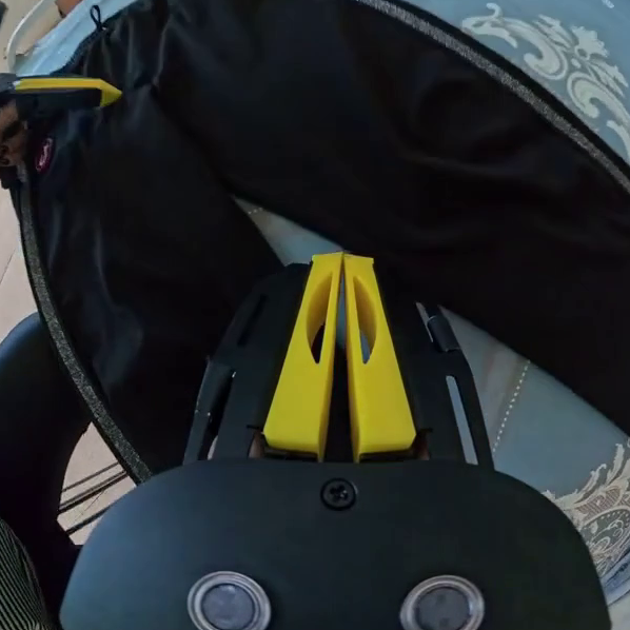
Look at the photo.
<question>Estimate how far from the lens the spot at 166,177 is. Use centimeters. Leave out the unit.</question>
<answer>19.9</answer>
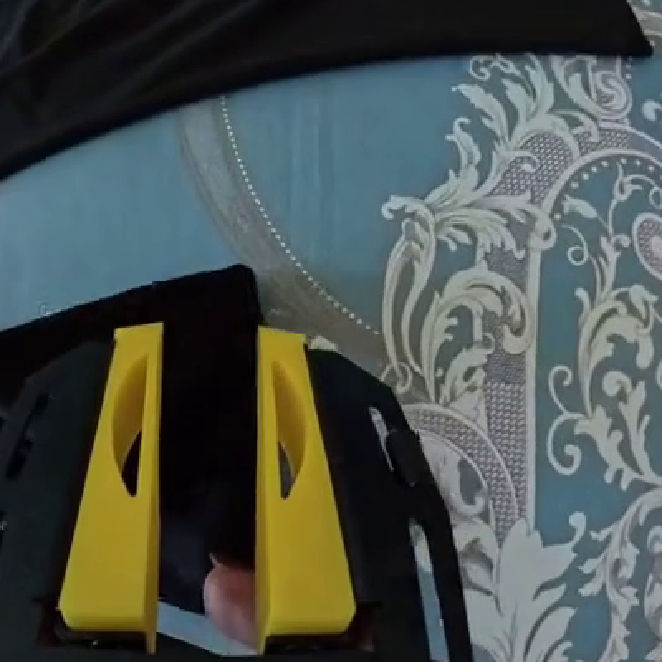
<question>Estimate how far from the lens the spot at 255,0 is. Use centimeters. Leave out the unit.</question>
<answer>24.5</answer>
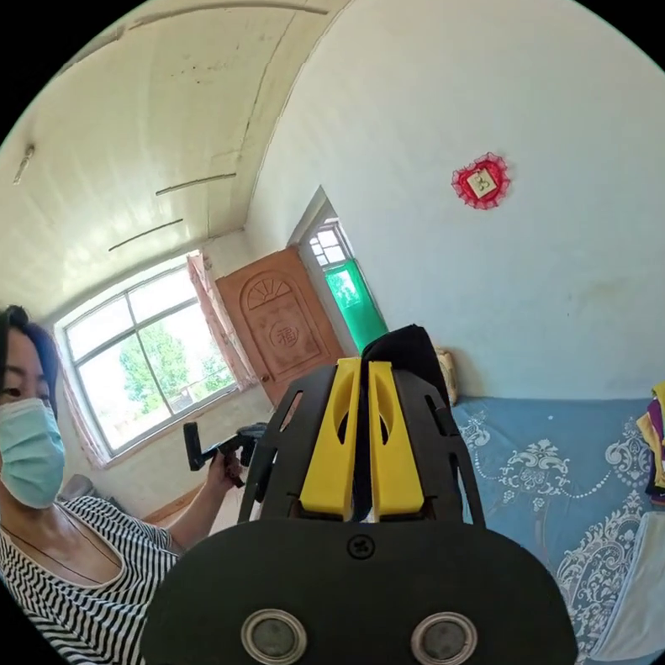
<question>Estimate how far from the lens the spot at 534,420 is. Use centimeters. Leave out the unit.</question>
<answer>69.9</answer>
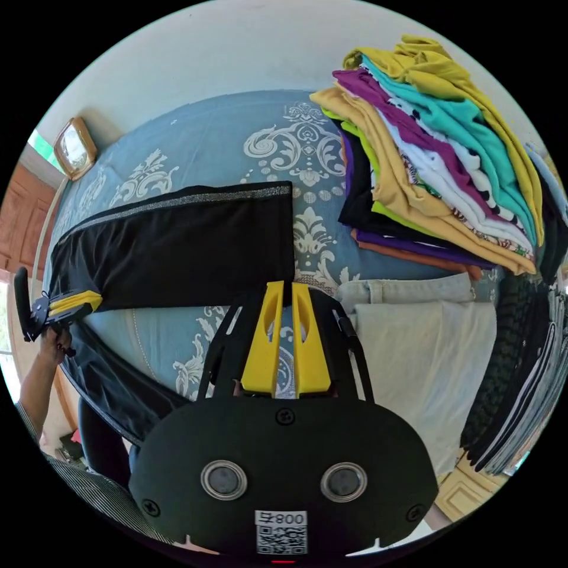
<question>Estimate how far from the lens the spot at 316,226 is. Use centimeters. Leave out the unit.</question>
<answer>20.2</answer>
